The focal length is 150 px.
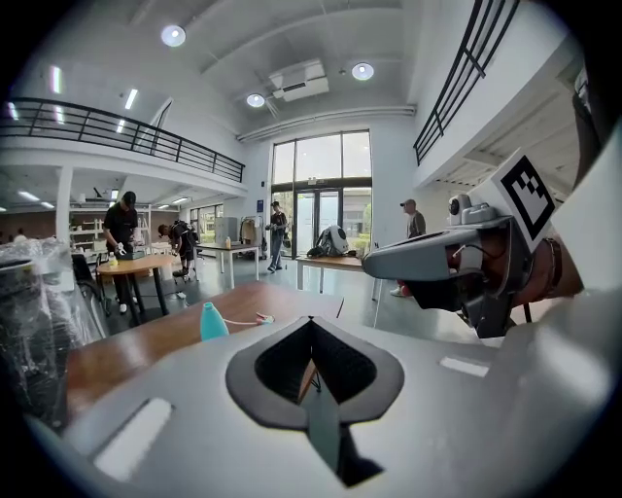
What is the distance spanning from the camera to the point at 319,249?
1.775 metres

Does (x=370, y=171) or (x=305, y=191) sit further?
(x=305, y=191)

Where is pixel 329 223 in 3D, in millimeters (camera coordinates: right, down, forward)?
(596, -674, 4495)

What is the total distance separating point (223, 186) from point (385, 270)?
5266 millimetres

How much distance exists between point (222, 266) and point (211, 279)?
0.522 metres

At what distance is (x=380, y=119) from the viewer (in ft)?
11.195

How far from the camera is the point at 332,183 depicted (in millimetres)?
4323

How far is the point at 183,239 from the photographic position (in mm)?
2632

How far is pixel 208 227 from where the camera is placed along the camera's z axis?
5740mm

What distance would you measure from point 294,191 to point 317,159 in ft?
4.287

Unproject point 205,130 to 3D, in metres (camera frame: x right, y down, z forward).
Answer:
(-3.241, -3.526, 3.260)

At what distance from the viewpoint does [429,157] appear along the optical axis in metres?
2.317

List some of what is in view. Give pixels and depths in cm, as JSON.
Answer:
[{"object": "teal bottle", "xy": [210, 322], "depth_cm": 30.8}]

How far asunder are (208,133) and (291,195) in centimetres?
341.3

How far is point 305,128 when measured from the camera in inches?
164.02

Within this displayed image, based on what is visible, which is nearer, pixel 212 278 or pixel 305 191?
pixel 212 278

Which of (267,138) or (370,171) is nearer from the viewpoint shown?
(370,171)

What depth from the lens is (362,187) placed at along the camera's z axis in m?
4.069
